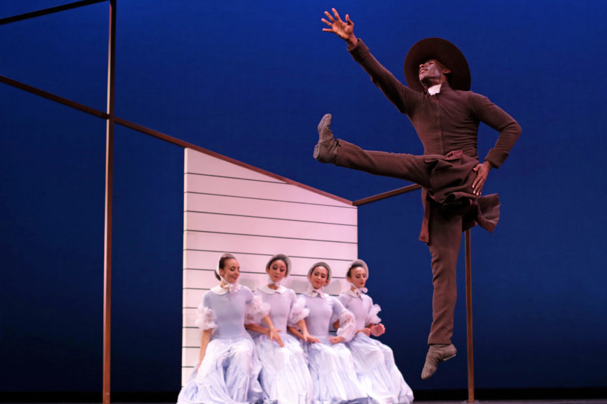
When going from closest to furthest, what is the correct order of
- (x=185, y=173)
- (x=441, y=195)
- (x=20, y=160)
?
(x=441, y=195) < (x=185, y=173) < (x=20, y=160)

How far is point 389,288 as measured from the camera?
7464mm

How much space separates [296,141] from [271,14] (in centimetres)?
142

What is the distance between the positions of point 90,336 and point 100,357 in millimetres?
223

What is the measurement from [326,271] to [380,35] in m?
3.25

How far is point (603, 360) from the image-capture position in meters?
7.15

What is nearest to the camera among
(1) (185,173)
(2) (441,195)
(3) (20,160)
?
(2) (441,195)

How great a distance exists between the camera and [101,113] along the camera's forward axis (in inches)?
182

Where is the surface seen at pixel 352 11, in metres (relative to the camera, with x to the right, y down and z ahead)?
(0.53, -2.08, 8.18)

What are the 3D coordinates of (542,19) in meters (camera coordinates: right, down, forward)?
(2.48, -1.90, 7.76)

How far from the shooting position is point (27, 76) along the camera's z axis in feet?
24.5

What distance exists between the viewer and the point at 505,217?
7326mm

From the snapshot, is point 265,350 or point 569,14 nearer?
point 265,350

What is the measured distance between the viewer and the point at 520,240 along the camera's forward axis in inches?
287

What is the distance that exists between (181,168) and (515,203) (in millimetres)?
3408

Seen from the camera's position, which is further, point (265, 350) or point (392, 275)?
point (392, 275)

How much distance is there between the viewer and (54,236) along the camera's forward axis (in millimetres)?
7027

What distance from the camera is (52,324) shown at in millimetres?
6952

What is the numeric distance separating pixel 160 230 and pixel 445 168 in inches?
184

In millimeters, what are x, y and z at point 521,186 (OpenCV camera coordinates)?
(2135, -147, 7315)

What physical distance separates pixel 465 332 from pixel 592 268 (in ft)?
4.44

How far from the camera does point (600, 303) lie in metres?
7.18
